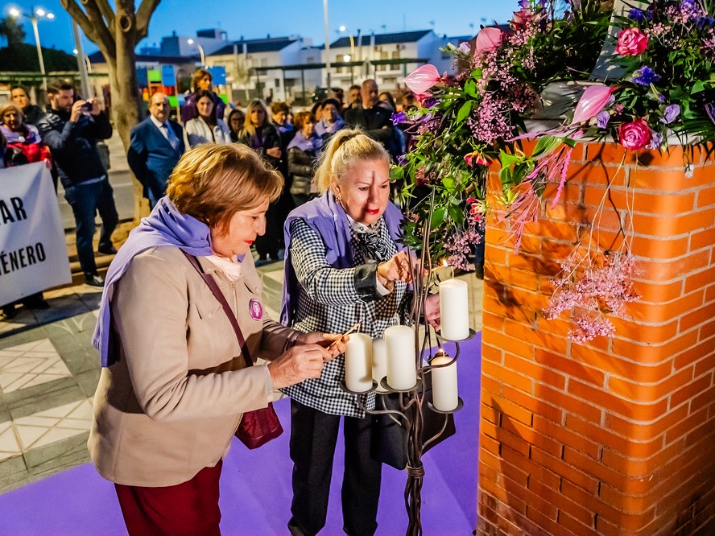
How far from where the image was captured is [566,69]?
164cm

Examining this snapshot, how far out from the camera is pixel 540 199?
5.97 feet

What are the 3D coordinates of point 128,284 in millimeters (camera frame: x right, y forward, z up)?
(-590, 1482, -42)

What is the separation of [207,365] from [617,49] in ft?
4.45

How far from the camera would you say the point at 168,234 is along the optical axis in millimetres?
1588

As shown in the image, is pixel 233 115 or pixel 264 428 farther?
pixel 233 115

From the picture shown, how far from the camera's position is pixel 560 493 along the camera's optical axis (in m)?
2.08

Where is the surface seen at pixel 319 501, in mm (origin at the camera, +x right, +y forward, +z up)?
(-158, 2392, -965)

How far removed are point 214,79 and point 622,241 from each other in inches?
515

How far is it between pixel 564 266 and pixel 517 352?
48cm

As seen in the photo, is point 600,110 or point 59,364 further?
point 59,364

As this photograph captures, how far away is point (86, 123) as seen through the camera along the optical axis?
6.04m

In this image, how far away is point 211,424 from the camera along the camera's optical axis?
5.90ft

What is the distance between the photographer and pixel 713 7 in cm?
139

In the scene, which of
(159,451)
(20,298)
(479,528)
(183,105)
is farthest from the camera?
(183,105)

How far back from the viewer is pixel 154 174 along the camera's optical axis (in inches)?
258

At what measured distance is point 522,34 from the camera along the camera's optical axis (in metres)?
1.66

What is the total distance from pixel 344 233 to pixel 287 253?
26 centimetres

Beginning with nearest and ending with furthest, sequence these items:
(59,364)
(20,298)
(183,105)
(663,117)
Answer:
1. (663,117)
2. (59,364)
3. (20,298)
4. (183,105)

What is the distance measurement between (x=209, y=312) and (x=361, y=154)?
88 cm

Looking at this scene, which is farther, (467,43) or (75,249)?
(75,249)

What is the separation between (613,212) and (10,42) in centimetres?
3973

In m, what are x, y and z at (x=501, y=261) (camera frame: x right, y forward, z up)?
(0.50, 2.02, 0.02)
